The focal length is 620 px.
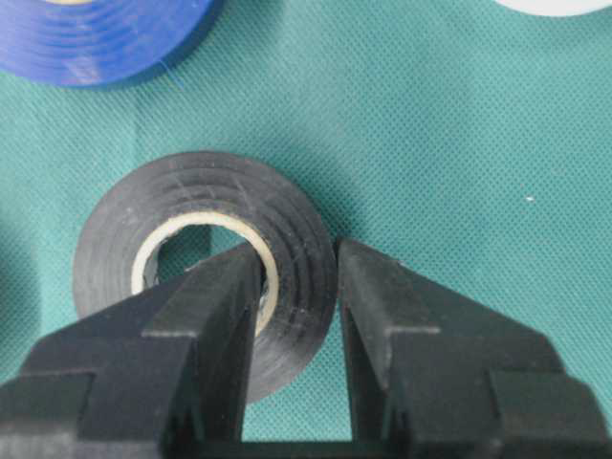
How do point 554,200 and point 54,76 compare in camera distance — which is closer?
point 54,76

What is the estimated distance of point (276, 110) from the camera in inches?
6.50

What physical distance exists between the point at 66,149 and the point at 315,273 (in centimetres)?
7.4

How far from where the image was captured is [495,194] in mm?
169

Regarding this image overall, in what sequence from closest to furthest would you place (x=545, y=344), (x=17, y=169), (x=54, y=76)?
(x=545, y=344) < (x=54, y=76) < (x=17, y=169)

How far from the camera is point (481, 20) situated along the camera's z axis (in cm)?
16.2

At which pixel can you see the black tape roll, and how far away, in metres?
[190, 200], 0.161 metres

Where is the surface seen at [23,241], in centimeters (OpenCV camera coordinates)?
(-7.6, 0.1, 16.9)

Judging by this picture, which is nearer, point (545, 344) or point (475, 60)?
point (545, 344)

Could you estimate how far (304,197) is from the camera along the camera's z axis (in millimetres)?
163

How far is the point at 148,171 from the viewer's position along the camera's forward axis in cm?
16.2

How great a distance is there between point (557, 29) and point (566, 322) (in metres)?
0.080

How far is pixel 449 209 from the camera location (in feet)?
0.555

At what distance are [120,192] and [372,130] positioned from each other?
0.069 m

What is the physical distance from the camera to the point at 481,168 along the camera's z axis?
168mm

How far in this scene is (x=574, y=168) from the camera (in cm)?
16.8

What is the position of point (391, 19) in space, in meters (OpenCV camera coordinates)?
(0.023, -0.057, 0.162)

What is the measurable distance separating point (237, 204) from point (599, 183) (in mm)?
98
